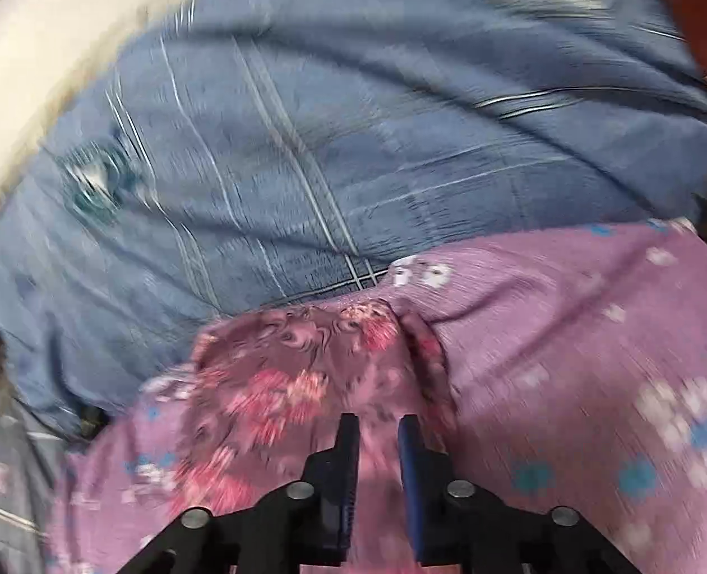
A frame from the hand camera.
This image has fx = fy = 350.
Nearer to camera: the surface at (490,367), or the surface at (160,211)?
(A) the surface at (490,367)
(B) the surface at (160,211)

(A)

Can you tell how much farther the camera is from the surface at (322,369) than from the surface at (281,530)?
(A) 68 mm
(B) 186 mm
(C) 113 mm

(B)

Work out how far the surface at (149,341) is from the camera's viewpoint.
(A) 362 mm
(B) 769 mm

(A)

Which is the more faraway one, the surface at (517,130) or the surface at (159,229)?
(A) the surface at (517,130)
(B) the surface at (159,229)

(B)

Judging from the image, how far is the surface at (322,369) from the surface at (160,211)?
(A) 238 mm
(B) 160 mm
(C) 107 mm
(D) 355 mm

(A)

